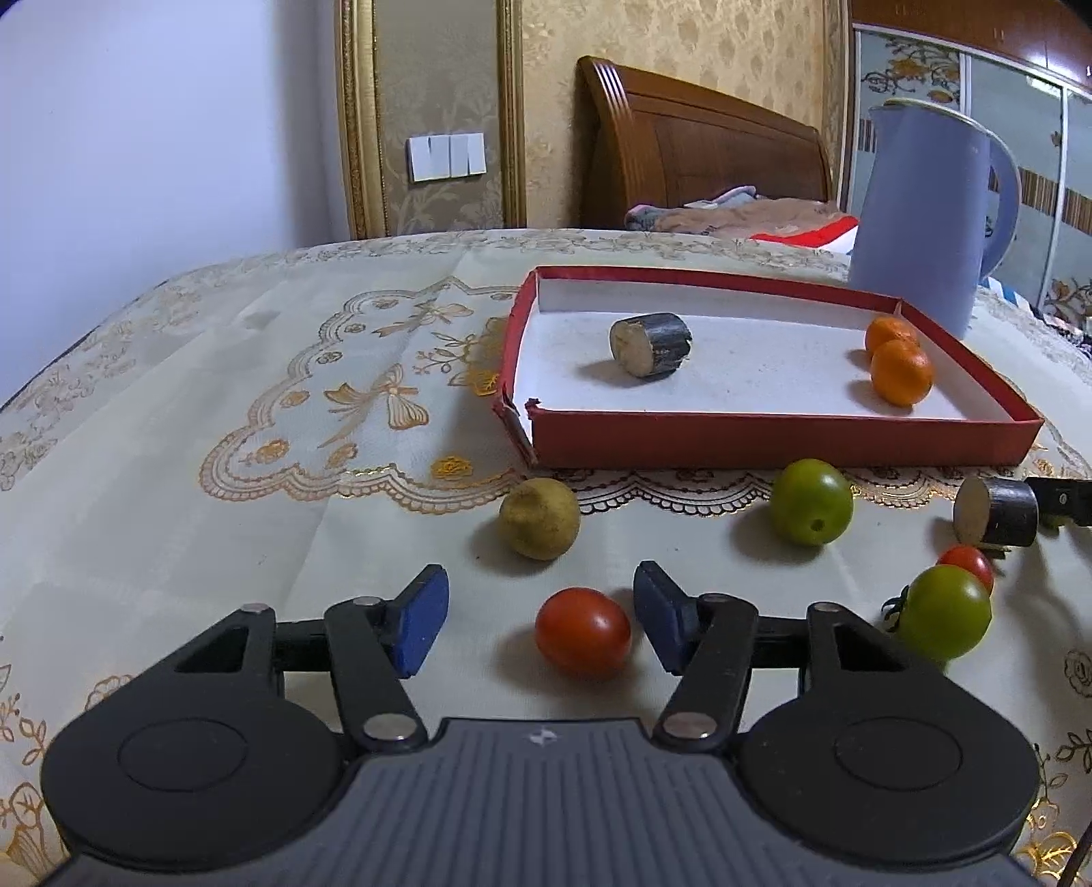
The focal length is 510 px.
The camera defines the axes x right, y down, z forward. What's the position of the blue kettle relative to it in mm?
(365, -197, 358)
